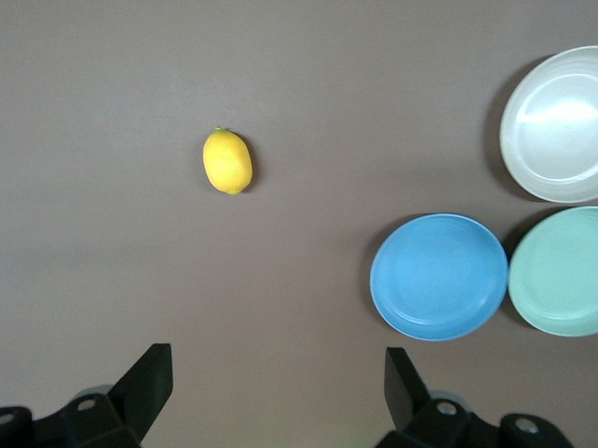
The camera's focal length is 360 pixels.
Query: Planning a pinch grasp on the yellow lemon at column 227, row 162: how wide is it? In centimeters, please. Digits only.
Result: 6.1
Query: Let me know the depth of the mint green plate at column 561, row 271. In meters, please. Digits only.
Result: 0.537
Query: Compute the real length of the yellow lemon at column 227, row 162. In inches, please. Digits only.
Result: 3.5
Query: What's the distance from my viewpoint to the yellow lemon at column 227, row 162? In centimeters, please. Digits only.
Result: 47.0
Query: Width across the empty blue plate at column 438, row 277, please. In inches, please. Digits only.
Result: 8.0
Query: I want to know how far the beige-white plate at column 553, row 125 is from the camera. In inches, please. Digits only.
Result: 19.2
